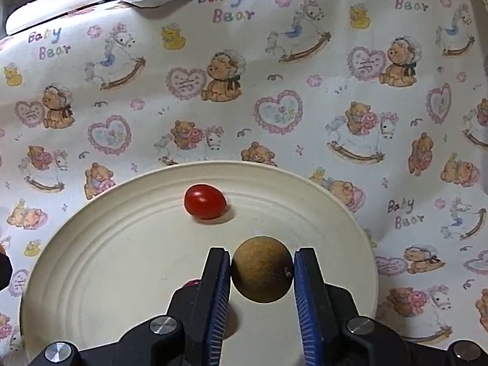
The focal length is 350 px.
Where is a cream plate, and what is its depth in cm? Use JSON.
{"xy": [110, 271], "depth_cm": 20.1}
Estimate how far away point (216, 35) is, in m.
0.23
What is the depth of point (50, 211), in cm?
26.2
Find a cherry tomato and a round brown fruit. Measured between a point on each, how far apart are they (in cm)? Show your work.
Cherry tomato: at (203, 201), depth ≈ 22.9 cm
Round brown fruit: at (260, 265), depth ≈ 11.6 cm
Gap across the image ≈ 4.0 cm
Depth gap = 22.9 − 11.6 = 11.3 cm
Straight-line distance = √(gap across the image² + depth gap²) = √(4.0² + 11.3²) = 12.0 cm
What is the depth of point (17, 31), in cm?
23.5
